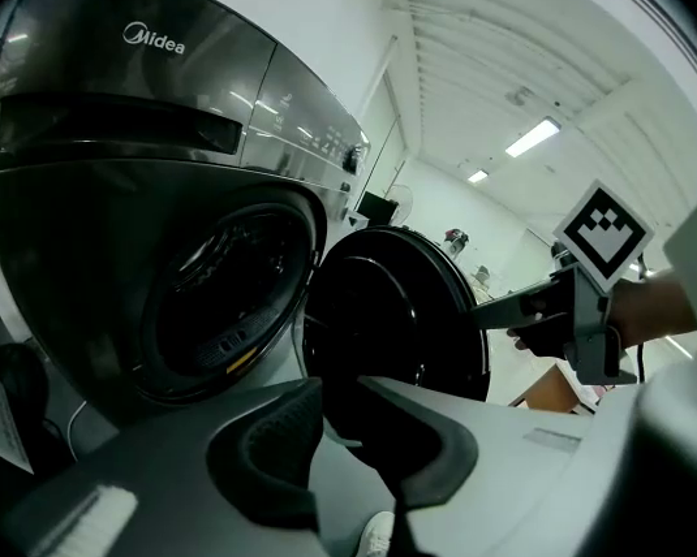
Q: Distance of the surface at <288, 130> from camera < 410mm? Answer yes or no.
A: yes
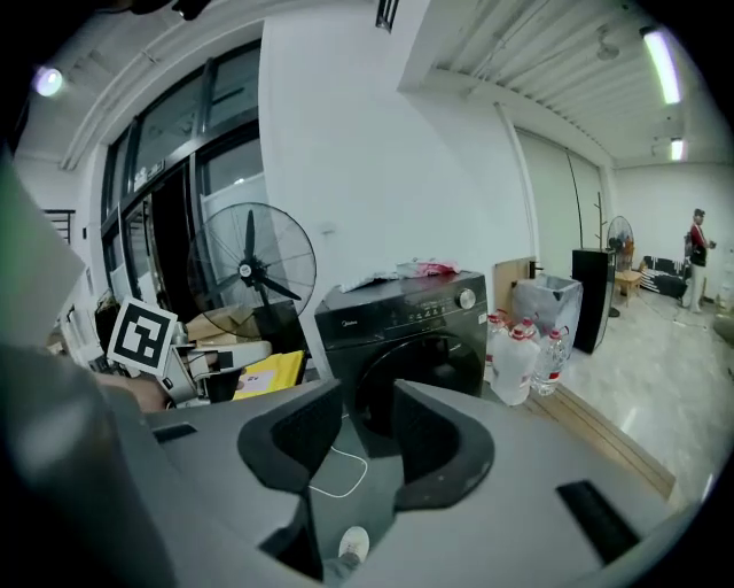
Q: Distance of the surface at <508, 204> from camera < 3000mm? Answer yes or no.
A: yes
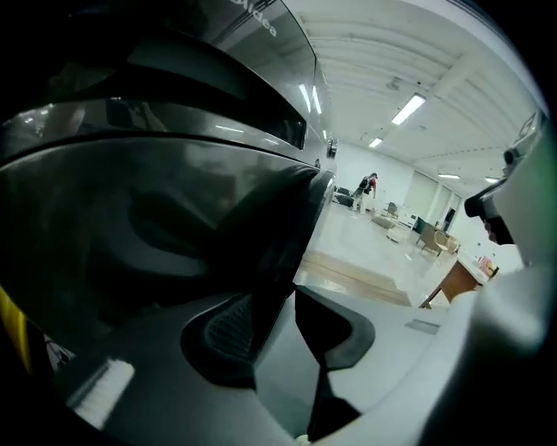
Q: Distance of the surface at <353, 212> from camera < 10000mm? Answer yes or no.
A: yes
